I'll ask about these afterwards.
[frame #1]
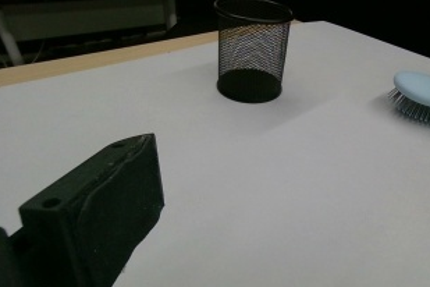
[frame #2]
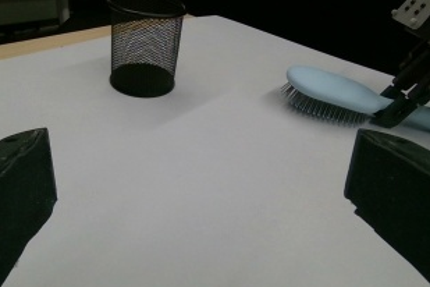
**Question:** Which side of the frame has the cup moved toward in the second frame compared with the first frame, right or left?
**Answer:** Left

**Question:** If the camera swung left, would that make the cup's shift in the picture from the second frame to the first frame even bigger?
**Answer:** Yes

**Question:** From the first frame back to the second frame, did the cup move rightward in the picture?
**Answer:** No

